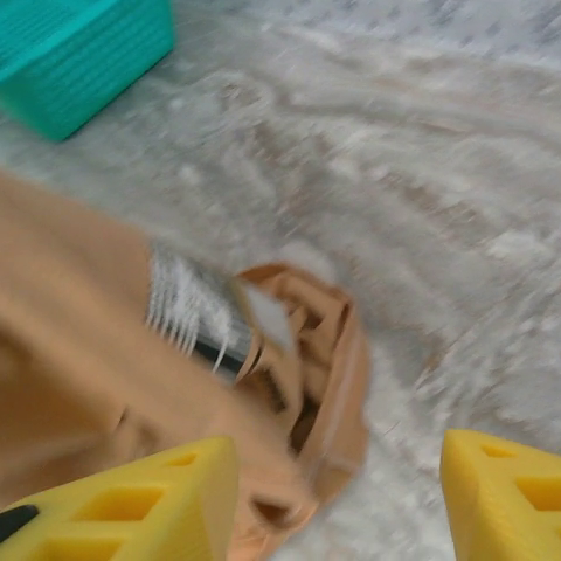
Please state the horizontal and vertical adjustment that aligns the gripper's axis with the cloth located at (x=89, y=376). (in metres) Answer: 0.094 left, 0.035 down
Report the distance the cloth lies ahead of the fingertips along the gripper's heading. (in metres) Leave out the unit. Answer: 0.072
